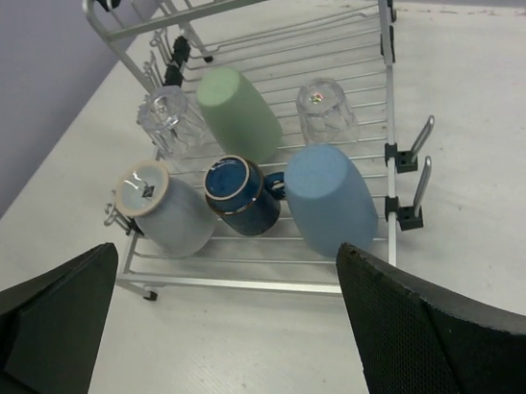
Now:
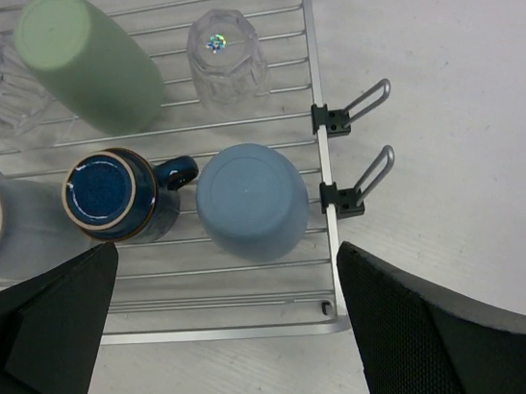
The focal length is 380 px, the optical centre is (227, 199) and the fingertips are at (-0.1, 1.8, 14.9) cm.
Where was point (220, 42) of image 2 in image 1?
[319, 98]
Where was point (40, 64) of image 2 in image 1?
[206, 103]
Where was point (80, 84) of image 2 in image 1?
[227, 117]
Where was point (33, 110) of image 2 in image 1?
[196, 140]
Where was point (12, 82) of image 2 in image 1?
[190, 120]
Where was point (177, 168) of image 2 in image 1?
[279, 179]
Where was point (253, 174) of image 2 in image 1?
[320, 160]
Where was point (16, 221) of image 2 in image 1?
[172, 195]
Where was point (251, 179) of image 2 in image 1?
[318, 163]
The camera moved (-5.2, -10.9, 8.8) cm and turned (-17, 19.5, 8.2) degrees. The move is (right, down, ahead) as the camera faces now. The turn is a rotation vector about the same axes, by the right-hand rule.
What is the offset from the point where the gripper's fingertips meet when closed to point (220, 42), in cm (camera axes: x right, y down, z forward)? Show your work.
Match in image 1: (319, 98)
Lens distortion: small
Corrected for the turn = (319, 98) rotated by (17, -19.5, -8.2) degrees = (165, -39)
Shift in y = -39 - 42 = -81 px
Pixels from centre = -39 - 199 = -238 px
Depth = (focal length * move down - pixels from centre * move ahead) / shift = (380 * (-10.9) - (-238) * 8.8) / (-81) = (-4142 - (-2094.4)) / (-81) = -2047.6 / (-81) = 25.3 cm
Right of the camera = (x - centre x) * depth / focal length = (220 - 227) * 25.3 / 380 = -0.5 cm
Down from the camera = (y - centre y) * depth / focal length = (42 - 199) * 25.3 / 380 = -10.5 cm
From the fingertips = (right, down, depth) - fingertips = (-0.5, -10.5, 25.3) - (-0.1, 1.8, 14.9) = (-0.4, -12.3, 10.4) cm
Is that point where the fingertips would close? no
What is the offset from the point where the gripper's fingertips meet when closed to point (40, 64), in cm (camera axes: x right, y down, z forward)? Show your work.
Match in image 1: (206, 103)
Lens distortion: small
Corrected for the turn = (206, 103) rotated by (17, -19.5, -8.2) degrees = (28, -33)
Shift in y = -33 - 64 = -97 px
Pixels from centre = -33 - 199 = -232 px
Depth = (focal length * move down - pixels from centre * move ahead) / shift = (380 * (-10.9) - (-232) * 8.8) / (-97) = (-4142 - (-2041.6)) / (-97) = -2100.4 / (-97) = 21.7 cm
Right of the camera: about -10.8 cm
Down from the camera: about -7.7 cm
From the fingertips = (right, down, depth) - fingertips = (-10.8, -7.7, 21.7) - (-0.1, 1.8, 14.9) = (-10.7, -9.5, 6.8) cm
Is that point where the fingertips would close? no
